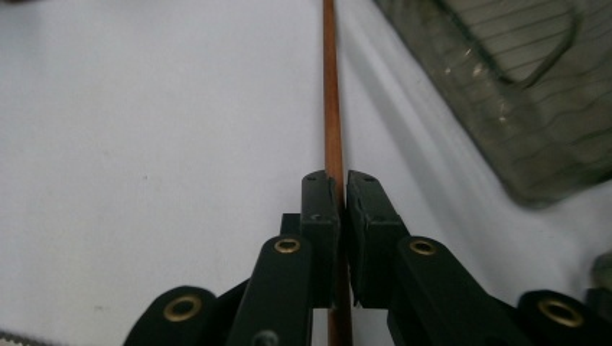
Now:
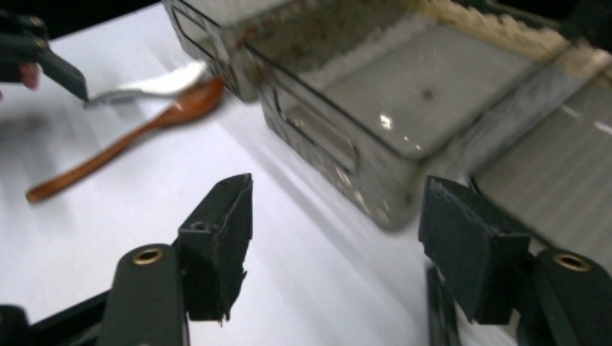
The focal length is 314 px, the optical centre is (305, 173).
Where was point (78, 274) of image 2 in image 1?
[29, 119]
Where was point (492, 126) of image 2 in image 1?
out of view
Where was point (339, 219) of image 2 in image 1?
[442, 159]
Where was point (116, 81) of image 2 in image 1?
out of view
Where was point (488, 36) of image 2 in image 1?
out of view
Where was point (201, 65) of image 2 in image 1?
out of view
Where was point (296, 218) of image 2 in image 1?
[372, 135]
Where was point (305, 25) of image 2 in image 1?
out of view
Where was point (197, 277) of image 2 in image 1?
on the gripper
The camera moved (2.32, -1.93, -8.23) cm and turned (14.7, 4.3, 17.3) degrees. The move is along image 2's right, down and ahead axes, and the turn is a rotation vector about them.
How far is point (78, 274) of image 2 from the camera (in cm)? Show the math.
Match in image 1: (29, 119)
Lens distortion: small
Corrected for the turn = (29, 119) rotated by (-14.7, -4.3, -17.3) degrees = (-15, 295)
Disparity in x = -15 - 78 = -93 px
Pixels from centre = -15 - 305 = -320 px
Depth = (focal length × move right - pixels from centre × move ahead) / disparity = (314 × 2.32 - (-320) × (-8.23)) / (-93) = (728.48 - 2633.6) / (-93) = -1905.12 / (-93) = 20.5 cm
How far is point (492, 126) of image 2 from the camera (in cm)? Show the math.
Match in image 1: out of view, so can't triangulate
Depth ≈ 18.0 cm
